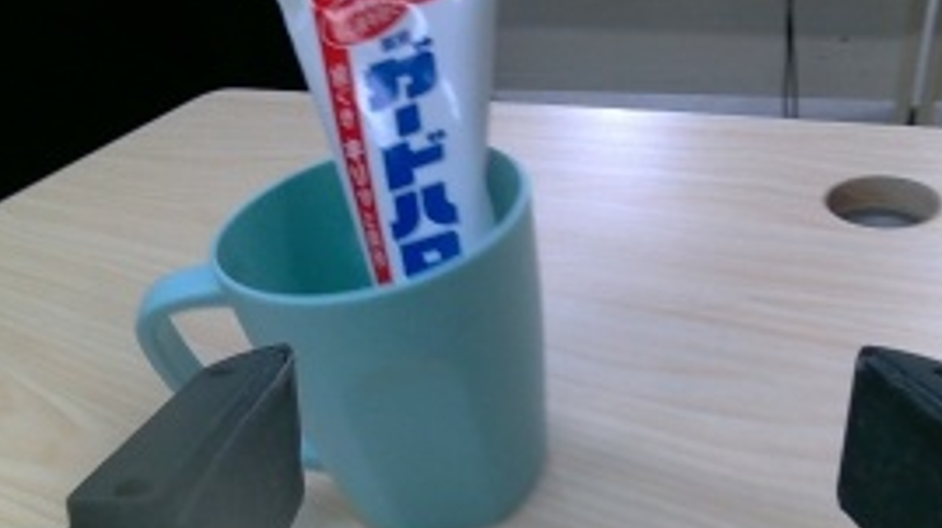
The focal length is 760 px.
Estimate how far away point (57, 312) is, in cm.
39.4
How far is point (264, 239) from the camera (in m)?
0.23
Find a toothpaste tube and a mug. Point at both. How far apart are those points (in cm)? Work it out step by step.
Toothpaste tube: at (386, 5), depth ≈ 18.9 cm
Mug: at (418, 351), depth ≈ 18.4 cm
Offset across the image ≈ 8.7 cm
Depth offset = 18.9 − 18.4 = 0.5 cm
Total distance = √(offset across the image² + depth offset²) = √(8.7² + 0.5²) = 8.7 cm
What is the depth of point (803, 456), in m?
0.24
